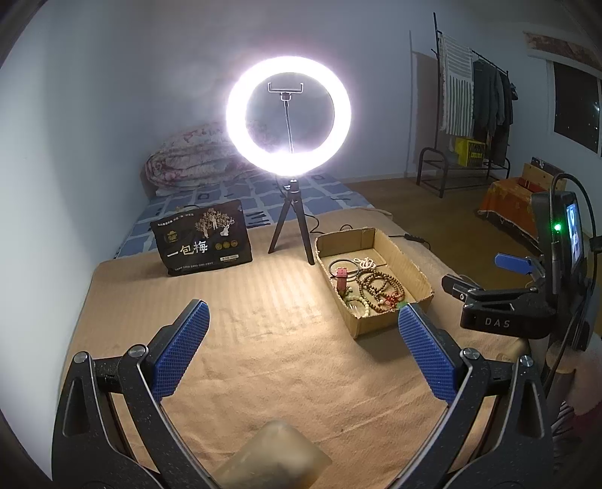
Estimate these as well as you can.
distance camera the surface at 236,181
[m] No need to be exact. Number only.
1.18

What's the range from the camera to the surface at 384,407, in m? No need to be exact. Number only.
0.26

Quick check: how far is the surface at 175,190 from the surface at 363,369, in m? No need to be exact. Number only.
1.19

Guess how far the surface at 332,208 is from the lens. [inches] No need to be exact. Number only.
33

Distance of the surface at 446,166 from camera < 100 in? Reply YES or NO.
YES

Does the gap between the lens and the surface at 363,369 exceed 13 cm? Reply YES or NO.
YES

